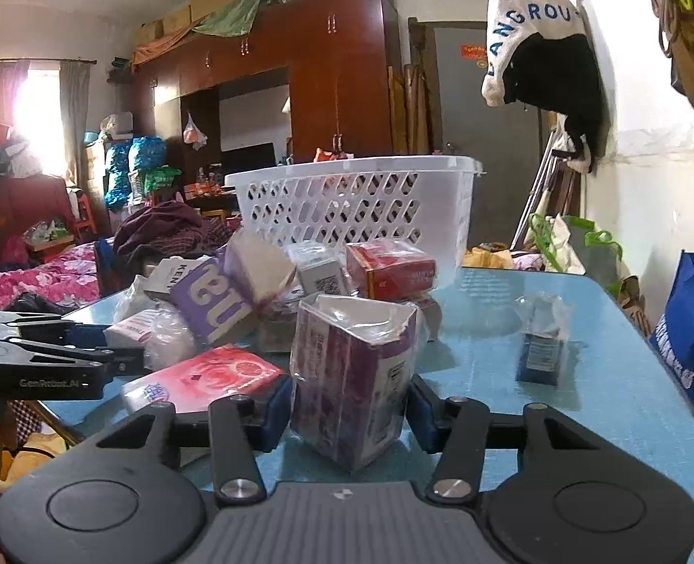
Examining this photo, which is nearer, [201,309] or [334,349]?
[334,349]

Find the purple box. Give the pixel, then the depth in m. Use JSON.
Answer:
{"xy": [353, 376], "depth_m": 0.107}

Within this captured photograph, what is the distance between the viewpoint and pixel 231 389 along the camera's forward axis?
0.148 metres

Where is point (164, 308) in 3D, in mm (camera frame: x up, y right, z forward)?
(-18, -126, 228)

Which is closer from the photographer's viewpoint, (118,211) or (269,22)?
(269,22)

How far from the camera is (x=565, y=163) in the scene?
144.9 centimetres

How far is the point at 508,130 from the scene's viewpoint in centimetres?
234.4

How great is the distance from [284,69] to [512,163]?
189.7cm

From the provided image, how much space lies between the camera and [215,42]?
2.525 meters

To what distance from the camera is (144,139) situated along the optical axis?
274.7 centimetres

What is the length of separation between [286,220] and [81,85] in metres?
4.080

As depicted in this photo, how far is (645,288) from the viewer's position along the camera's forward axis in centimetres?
74.1

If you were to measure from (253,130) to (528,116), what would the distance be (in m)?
2.412

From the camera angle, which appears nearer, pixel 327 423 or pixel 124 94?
pixel 327 423

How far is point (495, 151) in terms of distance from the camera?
7.959 feet

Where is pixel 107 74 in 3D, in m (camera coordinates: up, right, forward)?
(2.348, -2.652, 2.866)

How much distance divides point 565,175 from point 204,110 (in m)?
3.146

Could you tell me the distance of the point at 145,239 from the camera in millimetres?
1297
